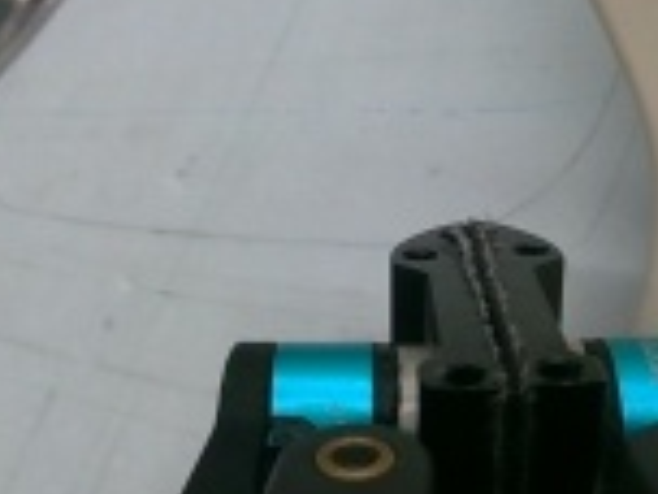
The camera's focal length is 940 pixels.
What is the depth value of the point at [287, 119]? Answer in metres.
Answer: 0.164
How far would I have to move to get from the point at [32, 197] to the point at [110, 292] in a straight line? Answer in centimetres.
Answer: 3.8
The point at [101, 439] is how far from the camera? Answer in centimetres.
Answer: 14.9
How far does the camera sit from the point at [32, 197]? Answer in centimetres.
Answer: 19.2
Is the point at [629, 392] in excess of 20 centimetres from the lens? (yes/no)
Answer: no
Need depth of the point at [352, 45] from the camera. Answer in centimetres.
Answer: 16.4
